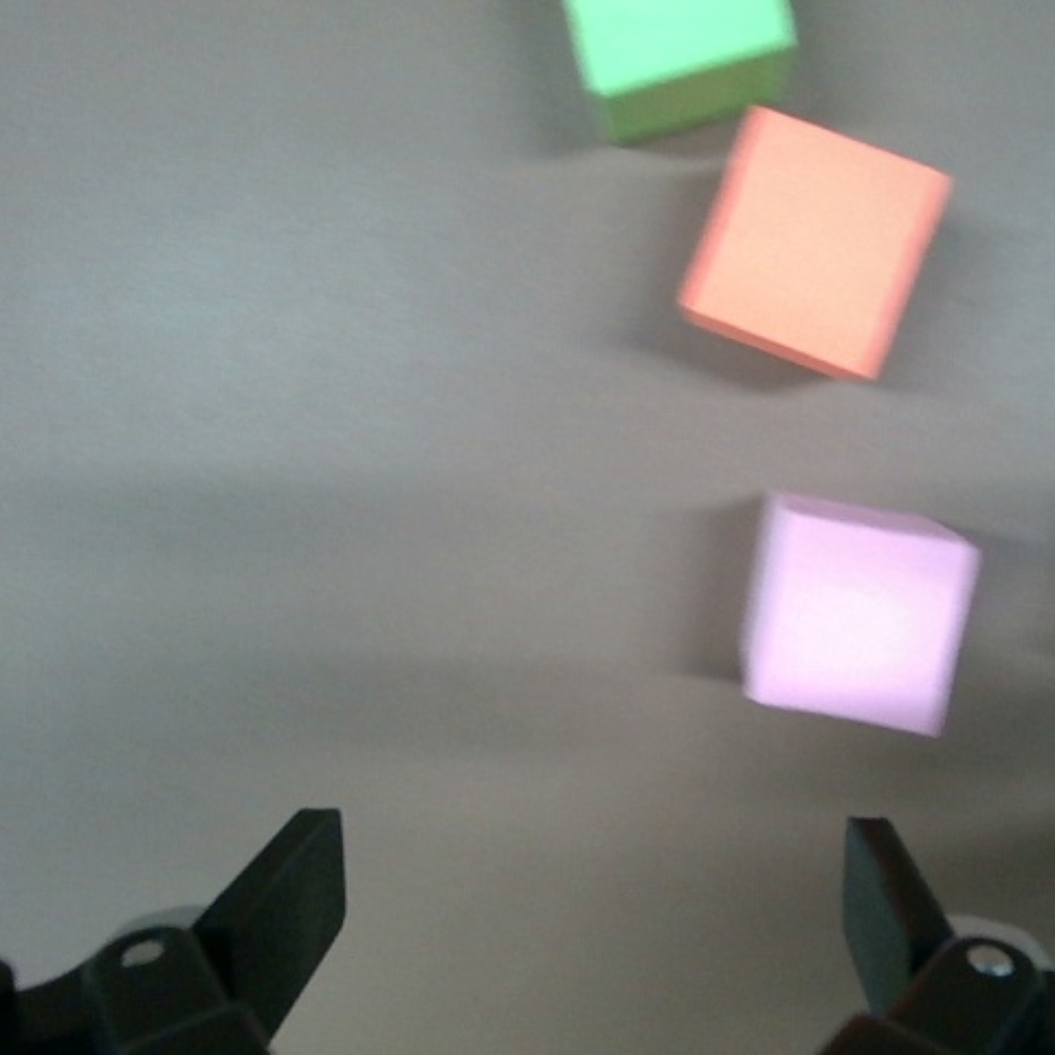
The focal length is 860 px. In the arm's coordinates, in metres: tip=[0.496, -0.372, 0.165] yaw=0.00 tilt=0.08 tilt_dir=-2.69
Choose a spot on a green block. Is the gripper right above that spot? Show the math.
Green block: pixel (664, 64)
Where the gripper would land: (652, 641)
Offset right in the image ≈ 0.012 m
Offset up in the image ≈ 0.189 m
Image right, in the arm's axes = (cos(yaw), sin(yaw)) = (cos(0.00), sin(0.00)) = (1.000, 0.000)
Image up, in the arm's axes = (-sin(yaw), cos(yaw)) = (0.000, 1.000)
Move = offset right × image right + offset up × image up = 0.012 × (1.000, 0.000) + 0.189 × (0.000, 1.000) = (0.012, 0.189) m
Target = tip + move = (0.496, -0.372) + (0.012, 0.189) = (0.508, -0.183) m
Length of the move = √(0.012² + 0.189²) = 0.189 m
Lined up (within 0.02 m)? 0.189 ≥ 0.02, so no
